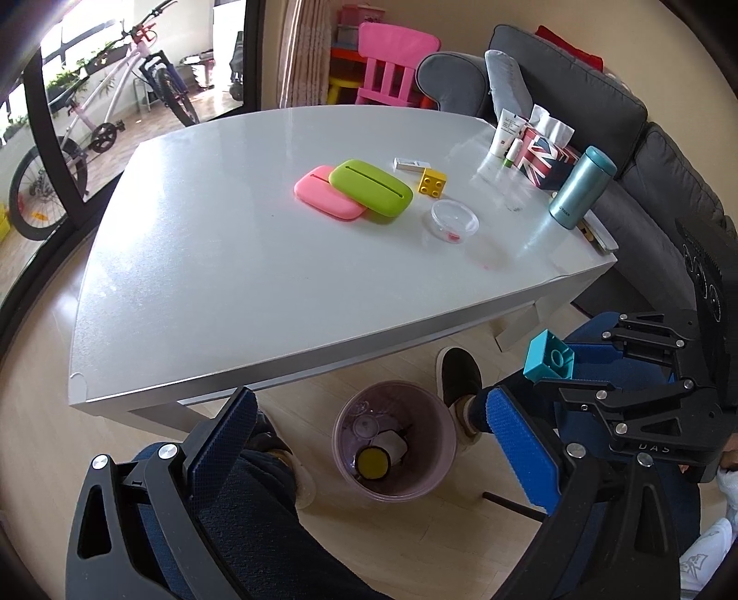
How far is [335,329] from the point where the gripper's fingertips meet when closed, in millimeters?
119

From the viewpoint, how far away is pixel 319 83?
106.8 centimetres

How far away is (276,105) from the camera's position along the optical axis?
117.0 cm

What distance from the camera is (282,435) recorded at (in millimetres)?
585

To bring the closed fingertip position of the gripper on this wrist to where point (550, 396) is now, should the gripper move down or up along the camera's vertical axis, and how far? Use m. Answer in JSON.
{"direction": "down", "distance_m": 0.019}

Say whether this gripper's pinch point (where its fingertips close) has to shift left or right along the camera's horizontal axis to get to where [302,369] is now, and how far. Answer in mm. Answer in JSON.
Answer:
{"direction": "left", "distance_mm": 66}

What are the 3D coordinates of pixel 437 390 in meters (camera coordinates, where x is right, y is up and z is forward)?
(0.166, -0.199, 0.696)

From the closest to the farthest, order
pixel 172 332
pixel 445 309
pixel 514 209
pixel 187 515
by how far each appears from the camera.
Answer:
pixel 187 515, pixel 172 332, pixel 445 309, pixel 514 209

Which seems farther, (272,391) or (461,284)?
(272,391)

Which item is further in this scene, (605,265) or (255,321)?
(605,265)

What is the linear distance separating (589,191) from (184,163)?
67.0 centimetres

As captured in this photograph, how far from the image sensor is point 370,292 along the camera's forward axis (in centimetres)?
26.8

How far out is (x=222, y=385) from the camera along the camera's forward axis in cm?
22.5

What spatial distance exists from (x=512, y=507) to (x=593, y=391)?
596mm

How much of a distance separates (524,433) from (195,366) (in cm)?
23.6

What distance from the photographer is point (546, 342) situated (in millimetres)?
164

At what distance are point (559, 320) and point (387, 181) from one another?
3.034 ft

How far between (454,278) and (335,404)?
46.7 centimetres

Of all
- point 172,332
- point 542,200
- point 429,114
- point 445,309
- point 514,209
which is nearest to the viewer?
point 172,332

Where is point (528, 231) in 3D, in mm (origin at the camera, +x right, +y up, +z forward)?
(239, 125, 376)

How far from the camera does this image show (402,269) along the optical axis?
11.40 inches

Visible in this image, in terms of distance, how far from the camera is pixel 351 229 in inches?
12.05

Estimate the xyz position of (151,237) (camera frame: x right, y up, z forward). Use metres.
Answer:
(-0.268, 0.091, 0.257)

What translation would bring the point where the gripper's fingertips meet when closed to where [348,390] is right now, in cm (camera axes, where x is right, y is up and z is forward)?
(-5.7, -15.2, 53.9)

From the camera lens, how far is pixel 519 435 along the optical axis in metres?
0.083

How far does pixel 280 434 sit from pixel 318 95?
150.9 cm

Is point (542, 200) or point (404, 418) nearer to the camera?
point (542, 200)
